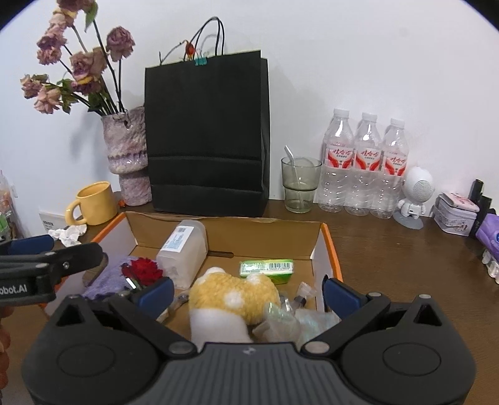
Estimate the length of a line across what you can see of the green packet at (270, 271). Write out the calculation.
Physical size ≈ 6.5 cm
Edge pixels: (239, 271), (293, 271)
Apparent size = 293 - 239 = 54 px
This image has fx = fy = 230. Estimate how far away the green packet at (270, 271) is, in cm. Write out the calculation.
Distance = focal length × physical size / apparent size = 230 × 6.5 / 54 = 27.7 cm
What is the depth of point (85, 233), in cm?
42.8
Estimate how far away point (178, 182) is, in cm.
46.6
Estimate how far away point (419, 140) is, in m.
0.40
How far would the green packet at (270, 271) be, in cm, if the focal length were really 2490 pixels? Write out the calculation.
Distance = focal length × physical size / apparent size = 2490 × 6.5 / 54 = 299.7 cm
